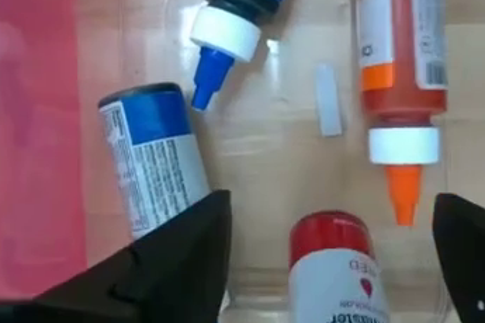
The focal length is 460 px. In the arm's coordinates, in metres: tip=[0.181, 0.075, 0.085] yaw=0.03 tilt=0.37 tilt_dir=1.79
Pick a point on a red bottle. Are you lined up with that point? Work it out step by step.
Red bottle: pixel (343, 298)
Spot straight below the gripper: (331, 174)
Gap right in the picture ≈ 0.003 m
Gap up in the picture ≈ -0.034 m
Picture right, in the arm's axes = (cos(yaw), sin(yaw)) = (cos(0.03), sin(0.03)) = (1.000, 0.030)
Picture up, in the arm's axes = (-sin(yaw), cos(yaw)) = (-0.030, 1.000)
Move = gap right × picture right + gap up × picture up = 0.003 × (1.000, 0.030) + (-0.034) × (-0.030, 1.000) = (0.004, -0.034) m
Target = tip + move = (0.181, 0.075) + (0.004, -0.034) = (0.185, 0.041) m
Length of the move = √(0.004² + (-0.034)²) = 0.034 m
Lined up (within 0.02 m)? 0.034 ≥ 0.02, so no
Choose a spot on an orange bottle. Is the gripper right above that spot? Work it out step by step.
Orange bottle: pixel (395, 18)
Spot straight below the gripper: (331, 174)
Gap right in the picture ≈ 0.024 m
Gap up in the picture ≈ 0.062 m
Picture right, in the arm's axes = (cos(yaw), sin(yaw)) = (cos(0.03), sin(0.03)) = (1.000, 0.030)
Picture up, in the arm's axes = (-sin(yaw), cos(yaw)) = (-0.030, 1.000)
Move = gap right × picture right + gap up × picture up = 0.024 × (1.000, 0.030) + 0.062 × (-0.030, 1.000) = (0.022, 0.063) m
Target = tip + move = (0.181, 0.075) + (0.022, 0.063) = (0.203, 0.138) m
Length of the move = √(0.022² + 0.063²) = 0.067 m
Lined up (within 0.02 m)? 0.067 ≥ 0.02, so no
